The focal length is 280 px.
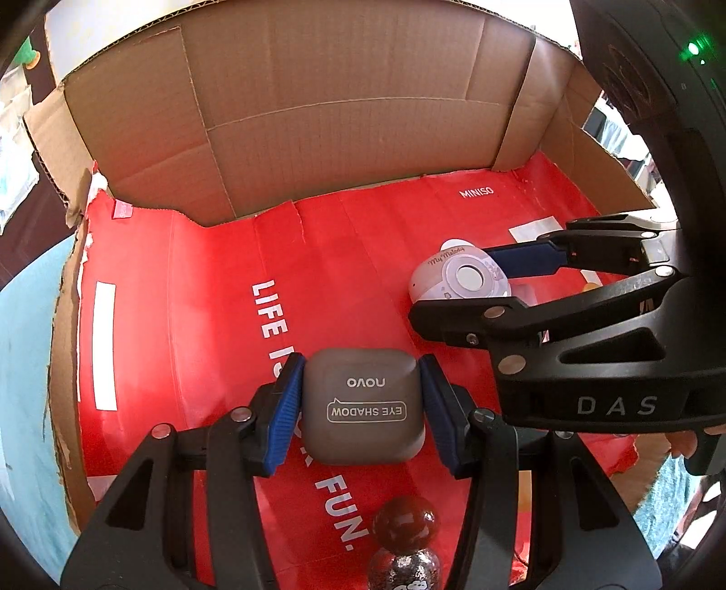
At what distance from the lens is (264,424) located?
73mm

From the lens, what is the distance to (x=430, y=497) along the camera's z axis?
0.317ft

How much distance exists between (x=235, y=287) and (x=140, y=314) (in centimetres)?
5.5

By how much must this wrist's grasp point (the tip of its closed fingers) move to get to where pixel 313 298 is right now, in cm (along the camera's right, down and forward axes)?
(-2.4, -3.0, 1.3)

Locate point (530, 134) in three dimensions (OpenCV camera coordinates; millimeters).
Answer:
(152, -139, 188)

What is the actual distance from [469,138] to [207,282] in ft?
0.67

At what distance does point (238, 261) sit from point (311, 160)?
0.244ft

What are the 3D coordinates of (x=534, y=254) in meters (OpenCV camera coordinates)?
(0.089, -0.018, 0.123)

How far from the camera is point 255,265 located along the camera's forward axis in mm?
151

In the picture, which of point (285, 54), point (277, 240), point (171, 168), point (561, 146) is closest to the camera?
point (285, 54)

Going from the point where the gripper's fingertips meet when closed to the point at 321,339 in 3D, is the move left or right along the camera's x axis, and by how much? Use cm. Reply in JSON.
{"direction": "left", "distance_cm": 1.8}

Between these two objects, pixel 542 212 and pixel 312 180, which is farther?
pixel 542 212

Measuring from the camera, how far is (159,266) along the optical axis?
0.383 feet

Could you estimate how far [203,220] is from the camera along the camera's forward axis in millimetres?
155

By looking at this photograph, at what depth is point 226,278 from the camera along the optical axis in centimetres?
14.5

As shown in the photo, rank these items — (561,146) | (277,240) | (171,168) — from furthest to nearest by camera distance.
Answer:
1. (561,146)
2. (277,240)
3. (171,168)

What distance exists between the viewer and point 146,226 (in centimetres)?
12.0

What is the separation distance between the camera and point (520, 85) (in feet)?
0.46

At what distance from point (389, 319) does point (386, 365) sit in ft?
0.12

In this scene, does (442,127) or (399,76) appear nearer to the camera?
(399,76)

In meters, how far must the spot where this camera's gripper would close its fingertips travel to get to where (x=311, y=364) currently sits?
0.03

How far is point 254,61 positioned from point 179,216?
0.325 feet

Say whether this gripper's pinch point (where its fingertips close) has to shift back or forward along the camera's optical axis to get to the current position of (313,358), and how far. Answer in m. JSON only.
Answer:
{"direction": "back", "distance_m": 0.021}

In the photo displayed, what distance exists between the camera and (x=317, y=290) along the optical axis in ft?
0.48

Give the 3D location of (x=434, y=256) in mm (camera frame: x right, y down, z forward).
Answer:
(37, -17, 137)

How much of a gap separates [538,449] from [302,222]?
16.5cm

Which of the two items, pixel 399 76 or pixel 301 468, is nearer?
pixel 301 468
